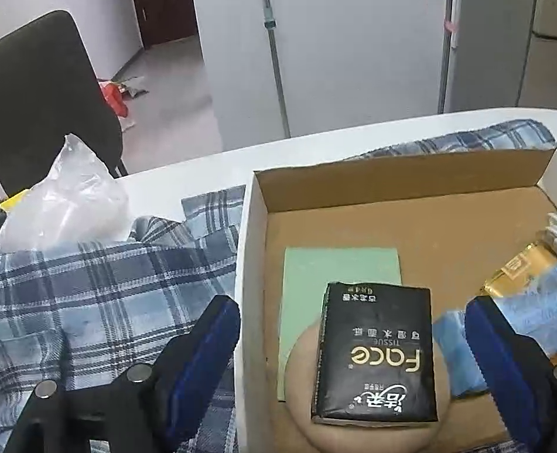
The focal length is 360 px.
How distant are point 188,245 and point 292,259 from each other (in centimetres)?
7.2

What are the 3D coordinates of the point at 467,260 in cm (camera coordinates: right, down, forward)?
(12.0, 2.4, 20.9)

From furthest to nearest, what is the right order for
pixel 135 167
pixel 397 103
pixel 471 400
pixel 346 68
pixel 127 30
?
pixel 127 30
pixel 135 167
pixel 397 103
pixel 346 68
pixel 471 400

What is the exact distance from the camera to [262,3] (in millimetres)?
1035

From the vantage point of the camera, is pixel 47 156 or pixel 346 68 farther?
pixel 346 68

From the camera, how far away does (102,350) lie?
18.2cm

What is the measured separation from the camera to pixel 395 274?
20.3 cm

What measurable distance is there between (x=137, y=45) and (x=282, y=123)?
2934mm

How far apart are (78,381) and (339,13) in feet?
4.069

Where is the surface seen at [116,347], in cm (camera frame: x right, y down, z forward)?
(-9.6, 6.9, 18.5)

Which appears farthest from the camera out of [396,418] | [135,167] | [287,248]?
[135,167]

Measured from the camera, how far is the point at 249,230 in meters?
0.207

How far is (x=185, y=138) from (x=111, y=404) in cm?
200.1

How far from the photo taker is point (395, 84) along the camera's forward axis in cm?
124.7

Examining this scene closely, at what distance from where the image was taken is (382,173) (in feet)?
0.786

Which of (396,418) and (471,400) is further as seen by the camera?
(471,400)

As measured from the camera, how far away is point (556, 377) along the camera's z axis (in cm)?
5.6

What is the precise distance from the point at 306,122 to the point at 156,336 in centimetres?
126.3

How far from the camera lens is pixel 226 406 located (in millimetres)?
177

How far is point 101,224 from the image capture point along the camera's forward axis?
25.8cm

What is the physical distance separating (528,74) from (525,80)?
0.021m

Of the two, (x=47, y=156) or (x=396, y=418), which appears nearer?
(x=396, y=418)

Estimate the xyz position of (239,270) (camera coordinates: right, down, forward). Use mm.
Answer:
(-20, 22, 182)
